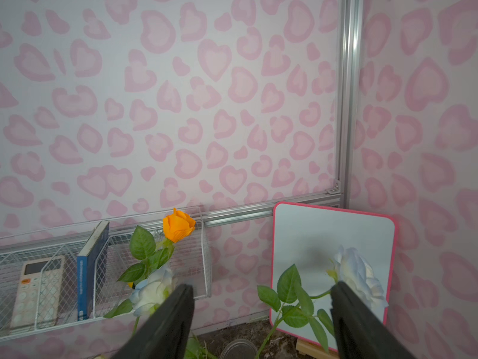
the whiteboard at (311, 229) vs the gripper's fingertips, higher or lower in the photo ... Higher.
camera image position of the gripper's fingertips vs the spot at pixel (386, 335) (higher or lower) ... Higher.
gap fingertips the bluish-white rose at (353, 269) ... 21cm.
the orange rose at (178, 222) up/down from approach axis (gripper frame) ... Down by 16cm.
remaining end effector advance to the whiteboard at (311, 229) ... 34cm.
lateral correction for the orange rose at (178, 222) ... Left.
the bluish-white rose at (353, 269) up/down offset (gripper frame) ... Down by 12cm.
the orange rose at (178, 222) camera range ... 39cm.
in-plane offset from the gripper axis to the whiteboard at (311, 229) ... Right by 13cm / down by 24cm.
